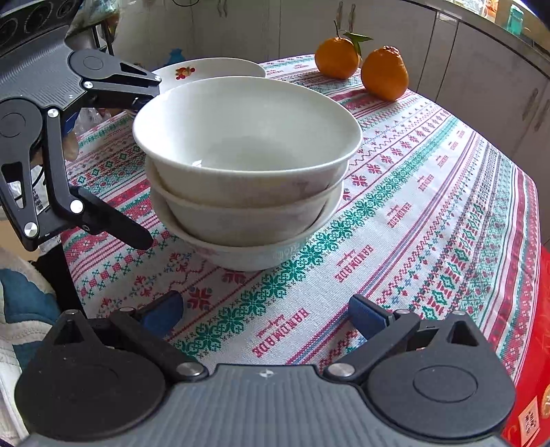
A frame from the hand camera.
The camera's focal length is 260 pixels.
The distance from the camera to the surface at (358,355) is 0.062m.
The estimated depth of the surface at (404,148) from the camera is 0.264m.
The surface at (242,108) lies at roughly 0.152m from the camera.
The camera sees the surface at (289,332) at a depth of 0.144m.
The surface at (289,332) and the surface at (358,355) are 0.086m apart.
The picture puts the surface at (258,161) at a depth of 0.154m.
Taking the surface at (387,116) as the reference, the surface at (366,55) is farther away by 0.507m.
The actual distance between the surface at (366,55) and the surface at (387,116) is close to 0.811m.
